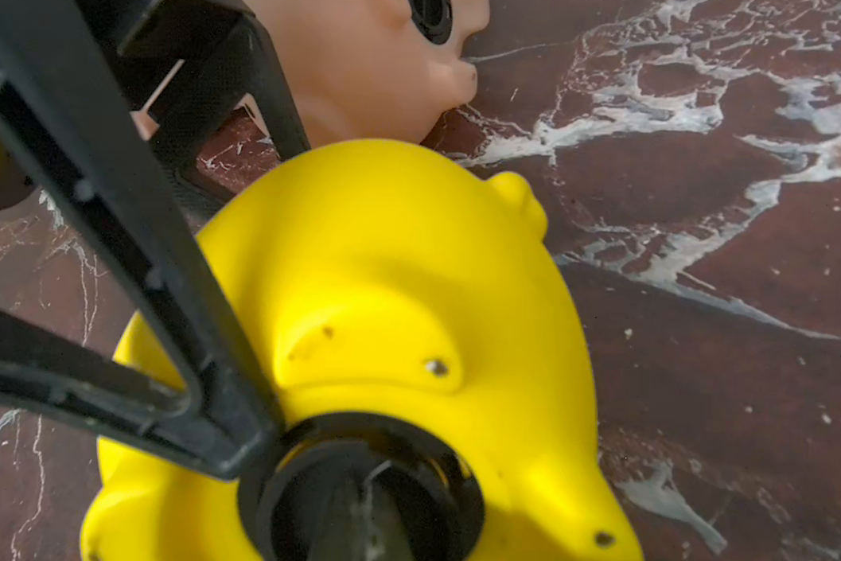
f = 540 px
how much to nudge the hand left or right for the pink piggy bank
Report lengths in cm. 0.5 cm to the left.
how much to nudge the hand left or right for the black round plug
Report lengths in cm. 1.1 cm to the left.
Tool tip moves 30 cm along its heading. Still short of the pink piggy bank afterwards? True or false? False.
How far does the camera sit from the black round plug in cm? 9.1 cm.
